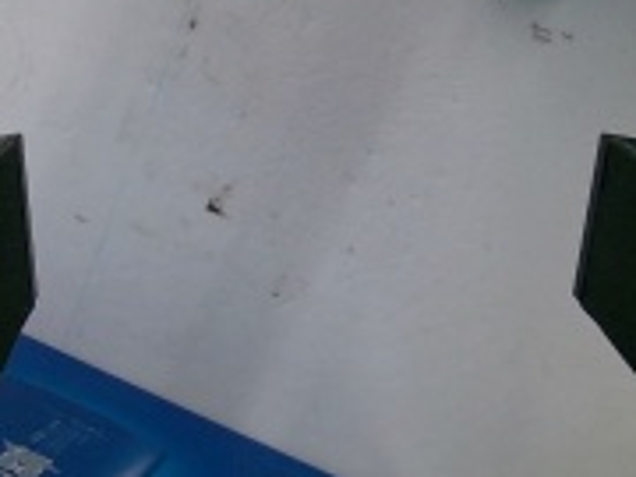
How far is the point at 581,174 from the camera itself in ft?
0.986

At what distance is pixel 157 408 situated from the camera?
306 mm

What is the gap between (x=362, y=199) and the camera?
306 millimetres

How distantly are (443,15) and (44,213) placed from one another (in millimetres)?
183

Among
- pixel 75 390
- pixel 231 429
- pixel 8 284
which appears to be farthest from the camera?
pixel 231 429

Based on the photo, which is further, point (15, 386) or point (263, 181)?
point (263, 181)

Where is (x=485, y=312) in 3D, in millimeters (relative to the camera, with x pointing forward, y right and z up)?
(307, 63, -28)

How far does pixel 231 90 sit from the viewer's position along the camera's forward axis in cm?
30.6

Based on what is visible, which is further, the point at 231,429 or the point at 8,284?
the point at 231,429

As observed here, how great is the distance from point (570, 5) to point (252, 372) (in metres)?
0.189

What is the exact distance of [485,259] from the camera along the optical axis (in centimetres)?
30.5

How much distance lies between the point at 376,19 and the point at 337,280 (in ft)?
0.344

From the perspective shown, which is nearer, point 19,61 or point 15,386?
point 15,386

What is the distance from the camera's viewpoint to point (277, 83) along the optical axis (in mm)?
305

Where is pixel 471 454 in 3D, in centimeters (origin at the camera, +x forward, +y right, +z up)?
(31.1, 5.8, -8.2)

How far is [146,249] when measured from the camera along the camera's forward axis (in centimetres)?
31.4

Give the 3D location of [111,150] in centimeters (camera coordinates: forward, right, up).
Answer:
(31.2, -8.7, 3.7)

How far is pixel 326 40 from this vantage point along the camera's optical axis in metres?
0.302

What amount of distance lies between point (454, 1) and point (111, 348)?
7.76 inches

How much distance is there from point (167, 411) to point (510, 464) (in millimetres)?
134

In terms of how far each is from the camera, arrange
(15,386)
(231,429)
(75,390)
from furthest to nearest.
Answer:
(231,429), (75,390), (15,386)

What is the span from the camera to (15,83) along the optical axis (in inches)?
12.29

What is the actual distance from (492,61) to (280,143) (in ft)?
0.289
